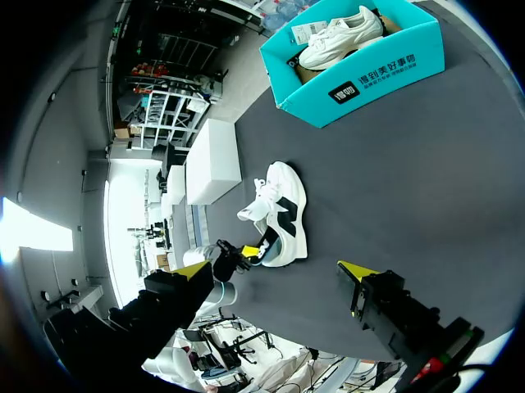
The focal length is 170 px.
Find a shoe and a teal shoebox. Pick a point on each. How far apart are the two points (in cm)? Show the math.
Shoe: pixel (276, 210), depth ~ 43.0 cm
Teal shoebox: pixel (308, 101), depth ~ 30.9 cm
Difference across the image ~ 24.0 cm
Depth difference = 43.0 - 30.9 = 12.1 cm
Distance = sqrt(difference across the image**2 + depth difference**2) = sqrt(24.0**2 + 12.1**2) = 26.9 cm
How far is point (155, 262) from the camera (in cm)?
338.2
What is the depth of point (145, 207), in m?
3.213
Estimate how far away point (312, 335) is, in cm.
42.8
